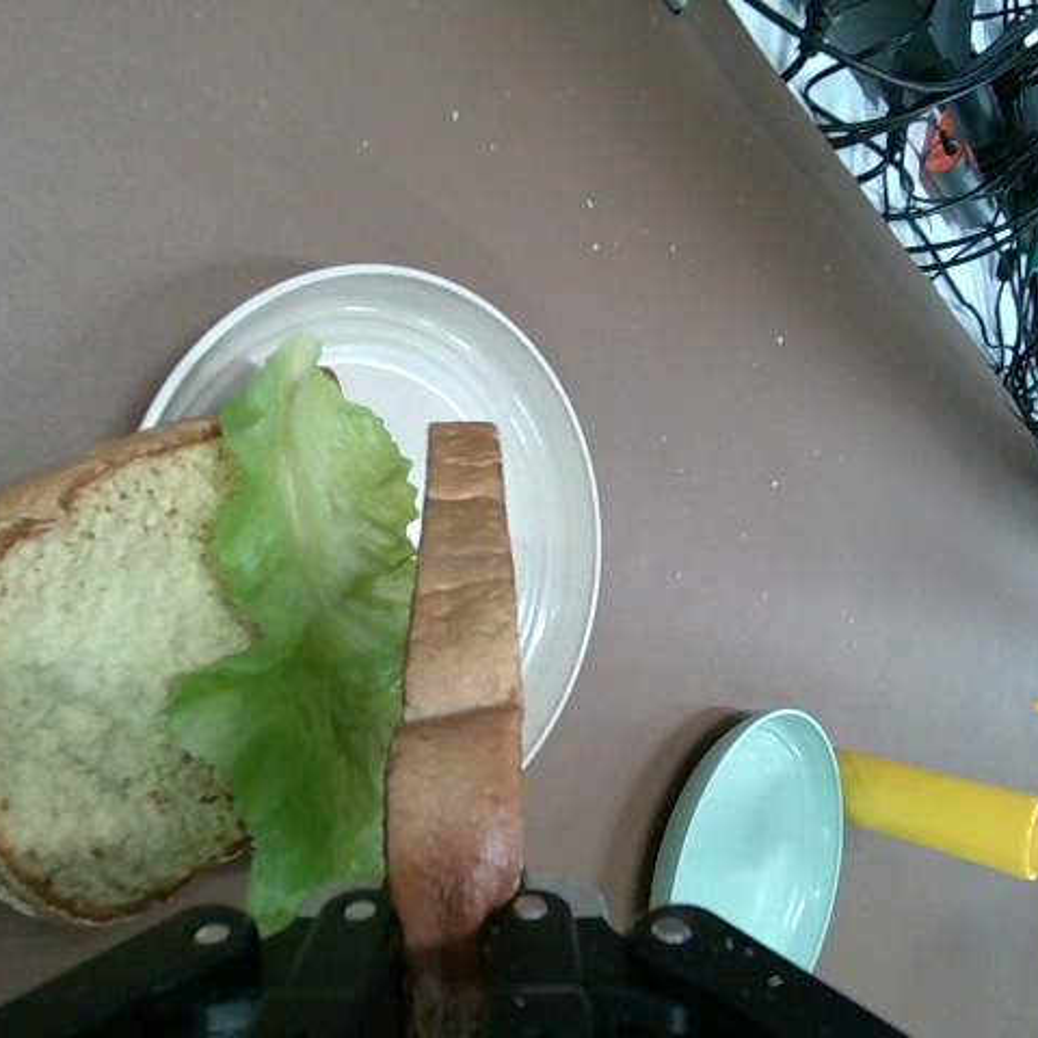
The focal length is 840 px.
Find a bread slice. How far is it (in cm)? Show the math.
Location: (46, 621)
Edges: (47, 474), (88, 920)
Size in the image = sqrt((88 - 47)^2 + (920 - 474)^2) = 448 px
True size: about 9.8 cm
Distance from the camera = focal length * true size / size in the image = 840 * 9.8 / 448 = 18.4 cm
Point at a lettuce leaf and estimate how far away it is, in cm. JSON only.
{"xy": [297, 714], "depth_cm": 20.0}
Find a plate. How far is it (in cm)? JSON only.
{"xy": [420, 351], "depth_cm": 29.6}
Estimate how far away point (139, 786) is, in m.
0.195
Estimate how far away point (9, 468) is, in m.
0.219
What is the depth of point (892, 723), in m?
0.662
